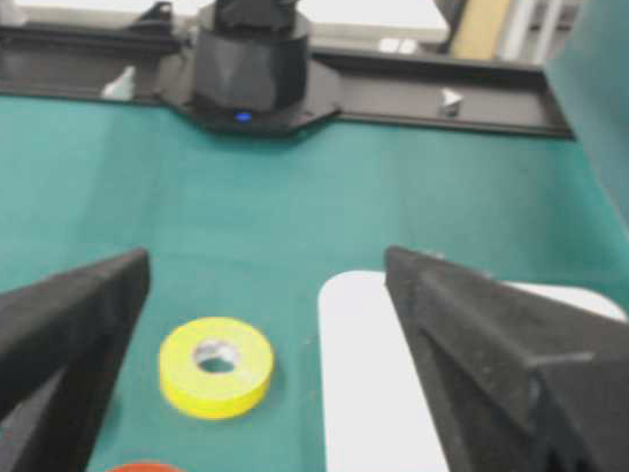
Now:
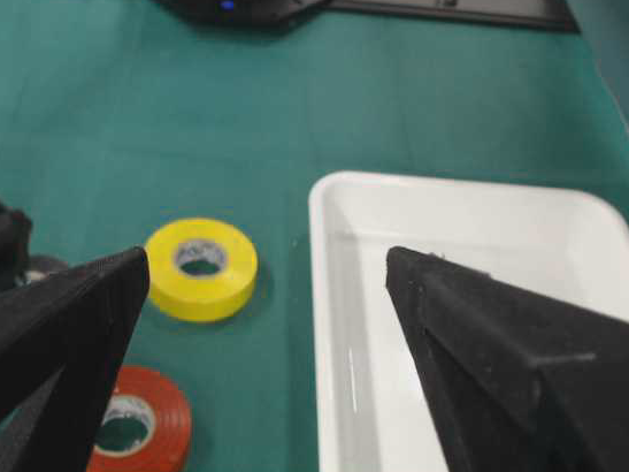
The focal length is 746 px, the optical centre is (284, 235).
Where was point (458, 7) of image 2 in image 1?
[459, 117]
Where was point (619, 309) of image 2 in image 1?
hidden
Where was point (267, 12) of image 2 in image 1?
[280, 124]
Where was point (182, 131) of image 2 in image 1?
[199, 236]
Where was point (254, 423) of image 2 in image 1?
out of view
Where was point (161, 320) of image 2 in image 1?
[179, 417]
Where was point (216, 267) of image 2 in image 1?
[232, 365]
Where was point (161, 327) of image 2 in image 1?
[178, 424]
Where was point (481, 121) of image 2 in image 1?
[484, 224]
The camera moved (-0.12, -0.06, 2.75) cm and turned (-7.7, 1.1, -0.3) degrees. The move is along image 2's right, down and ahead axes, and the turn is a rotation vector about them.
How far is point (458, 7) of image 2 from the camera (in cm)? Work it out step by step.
In image 1: (459, 117)
Lens distortion: small
Corrected for the turn = (459, 117) rotated by (7.7, -1.1, 0.3) degrees = (450, 13)
Disparity in x = 450 - 458 = -8 px, too small to triangulate
Depth by eye ~ 78.8 cm
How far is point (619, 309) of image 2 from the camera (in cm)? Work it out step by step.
In image 1: hidden, so can't triangulate
Depth by eye ~ 48.4 cm
